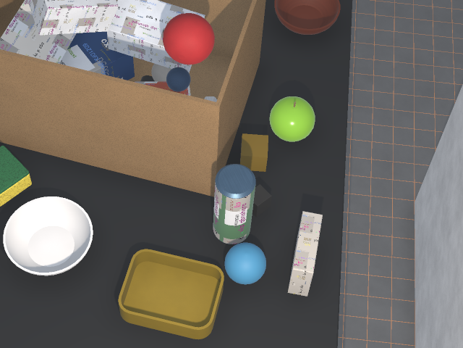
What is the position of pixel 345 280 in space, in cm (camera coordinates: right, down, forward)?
(25.4, 23.6, 204.7)

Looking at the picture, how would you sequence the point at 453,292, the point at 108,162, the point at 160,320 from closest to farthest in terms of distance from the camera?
the point at 160,320 < the point at 108,162 < the point at 453,292

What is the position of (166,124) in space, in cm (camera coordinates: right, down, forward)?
(-8.6, -6.5, 121.5)

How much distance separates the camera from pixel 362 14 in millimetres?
2471

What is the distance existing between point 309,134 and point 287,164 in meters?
0.07

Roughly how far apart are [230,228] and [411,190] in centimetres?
102.1

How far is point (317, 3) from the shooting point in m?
1.54

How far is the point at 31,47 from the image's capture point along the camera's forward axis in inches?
52.71

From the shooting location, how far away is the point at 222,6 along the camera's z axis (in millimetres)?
1379

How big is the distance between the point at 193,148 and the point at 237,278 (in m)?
0.18

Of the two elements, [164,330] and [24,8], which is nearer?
[164,330]

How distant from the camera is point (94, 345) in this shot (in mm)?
1209

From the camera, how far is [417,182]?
86.34 inches

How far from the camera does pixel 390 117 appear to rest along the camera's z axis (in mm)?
2292

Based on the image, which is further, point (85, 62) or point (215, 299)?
point (85, 62)

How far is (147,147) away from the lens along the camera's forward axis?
127.5 centimetres

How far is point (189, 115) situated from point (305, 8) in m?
0.44
